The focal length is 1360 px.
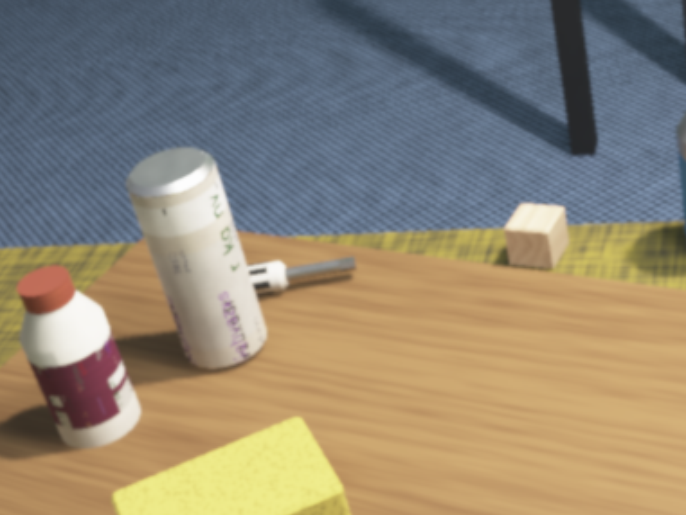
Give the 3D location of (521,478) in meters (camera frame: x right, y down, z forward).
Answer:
(0.094, 0.116, 0.708)

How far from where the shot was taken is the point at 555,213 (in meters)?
0.86

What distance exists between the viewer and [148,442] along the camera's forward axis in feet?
2.64

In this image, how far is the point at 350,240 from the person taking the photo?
0.95 m

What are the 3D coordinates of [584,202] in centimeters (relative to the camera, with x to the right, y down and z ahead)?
(40.7, -9.3, 227.1)

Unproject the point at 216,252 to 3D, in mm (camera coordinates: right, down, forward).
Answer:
(-74, -3, 807)

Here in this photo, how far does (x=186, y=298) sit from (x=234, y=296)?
0.096 ft

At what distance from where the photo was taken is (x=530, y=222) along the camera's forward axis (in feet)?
2.83

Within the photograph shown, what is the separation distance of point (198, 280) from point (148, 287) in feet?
0.50

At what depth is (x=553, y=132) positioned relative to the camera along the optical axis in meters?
2.50

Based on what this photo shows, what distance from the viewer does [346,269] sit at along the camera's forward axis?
0.90 m

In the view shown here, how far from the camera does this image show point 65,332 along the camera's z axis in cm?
77.5

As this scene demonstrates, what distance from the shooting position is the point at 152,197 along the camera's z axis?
781mm

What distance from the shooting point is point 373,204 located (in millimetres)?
2419
